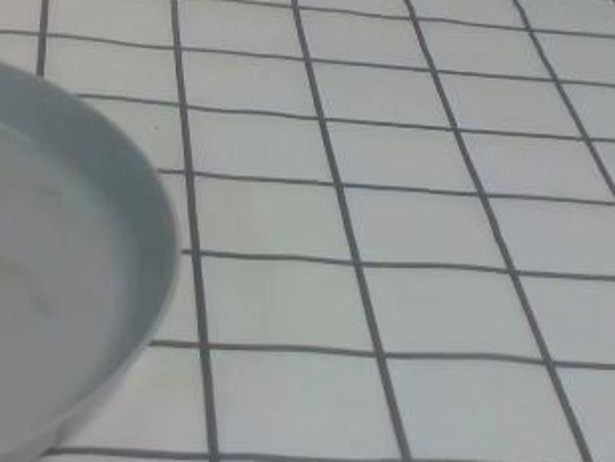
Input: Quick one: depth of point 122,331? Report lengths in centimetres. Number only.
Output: 31.3
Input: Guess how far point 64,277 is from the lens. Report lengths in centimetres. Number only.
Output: 32.8
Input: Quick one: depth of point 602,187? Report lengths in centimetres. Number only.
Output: 41.6
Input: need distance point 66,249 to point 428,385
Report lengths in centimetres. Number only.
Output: 10.7
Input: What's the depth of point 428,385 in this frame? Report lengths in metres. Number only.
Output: 0.322
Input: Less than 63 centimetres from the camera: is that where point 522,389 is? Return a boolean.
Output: true
